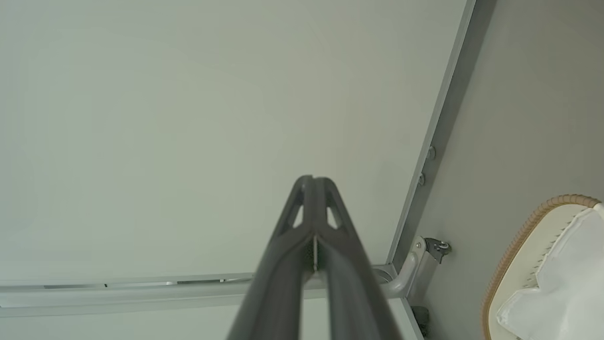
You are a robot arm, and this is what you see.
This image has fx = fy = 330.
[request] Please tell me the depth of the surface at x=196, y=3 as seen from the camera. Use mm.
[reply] 628 mm
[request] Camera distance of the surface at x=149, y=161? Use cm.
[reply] 78.4 cm
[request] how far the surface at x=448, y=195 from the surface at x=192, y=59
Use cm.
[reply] 72.2 cm
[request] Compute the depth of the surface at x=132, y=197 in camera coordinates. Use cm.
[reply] 83.0 cm
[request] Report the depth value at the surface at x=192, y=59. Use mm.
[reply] 677 mm
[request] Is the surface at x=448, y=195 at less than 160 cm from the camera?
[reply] yes
